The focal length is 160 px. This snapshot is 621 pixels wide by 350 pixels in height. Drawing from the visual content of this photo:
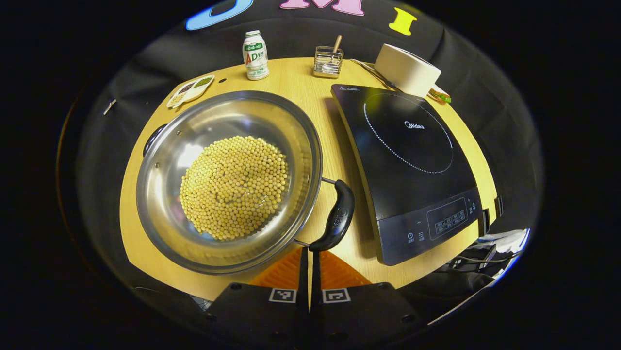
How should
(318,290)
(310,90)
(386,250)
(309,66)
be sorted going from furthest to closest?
(309,66)
(310,90)
(386,250)
(318,290)

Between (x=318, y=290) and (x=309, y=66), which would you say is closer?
(x=318, y=290)

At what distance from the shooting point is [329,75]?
34.5 cm

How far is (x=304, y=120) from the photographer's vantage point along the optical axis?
0.599 ft

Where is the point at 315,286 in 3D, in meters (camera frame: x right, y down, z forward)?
(0.003, 0.075, 0.075)

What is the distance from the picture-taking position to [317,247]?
123 mm

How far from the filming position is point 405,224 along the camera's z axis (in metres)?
0.154

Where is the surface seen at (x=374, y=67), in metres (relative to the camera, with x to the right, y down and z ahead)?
(0.248, -0.486, 0.413)

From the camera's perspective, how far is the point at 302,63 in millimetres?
421

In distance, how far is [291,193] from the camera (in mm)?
202

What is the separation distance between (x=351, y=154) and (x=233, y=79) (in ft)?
1.522

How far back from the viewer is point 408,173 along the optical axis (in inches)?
7.19

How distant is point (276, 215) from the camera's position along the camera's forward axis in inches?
7.76

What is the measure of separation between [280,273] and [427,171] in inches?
9.32

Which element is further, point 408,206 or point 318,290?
point 408,206

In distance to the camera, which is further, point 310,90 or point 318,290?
point 310,90

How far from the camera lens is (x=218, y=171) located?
0.215 meters

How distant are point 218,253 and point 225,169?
142 millimetres

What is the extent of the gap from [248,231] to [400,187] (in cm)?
20.9

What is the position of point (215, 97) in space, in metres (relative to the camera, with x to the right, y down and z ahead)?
(-0.161, -0.156, 0.196)

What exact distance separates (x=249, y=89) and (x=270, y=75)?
10.8cm

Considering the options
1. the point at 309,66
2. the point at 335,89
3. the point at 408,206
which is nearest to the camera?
the point at 408,206

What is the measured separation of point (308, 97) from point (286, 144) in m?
0.190
